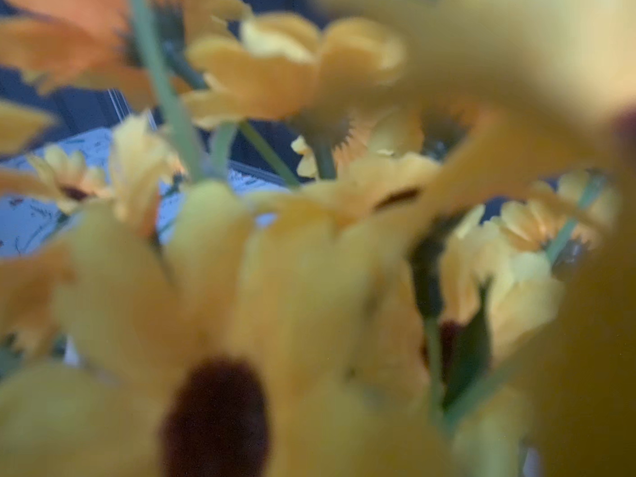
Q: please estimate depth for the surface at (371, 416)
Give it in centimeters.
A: Roughly 6.4 centimeters.
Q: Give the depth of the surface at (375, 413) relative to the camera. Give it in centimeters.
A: Roughly 6.4 centimeters.
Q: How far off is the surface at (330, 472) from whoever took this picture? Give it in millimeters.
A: Roughly 63 millimeters.
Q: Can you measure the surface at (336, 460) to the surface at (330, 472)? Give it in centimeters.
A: Roughly 0.2 centimeters.
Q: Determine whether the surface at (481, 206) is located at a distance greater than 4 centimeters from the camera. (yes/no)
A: Yes.
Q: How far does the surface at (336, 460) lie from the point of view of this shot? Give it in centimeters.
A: Roughly 6.3 centimeters.
